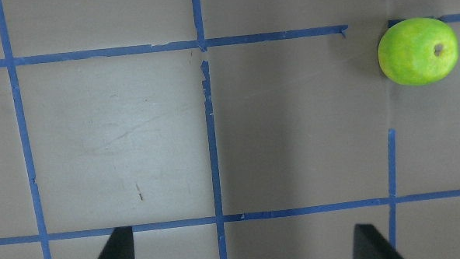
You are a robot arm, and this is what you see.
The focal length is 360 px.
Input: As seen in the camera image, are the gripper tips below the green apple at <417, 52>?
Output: Yes
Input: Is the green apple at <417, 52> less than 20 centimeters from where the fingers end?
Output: No
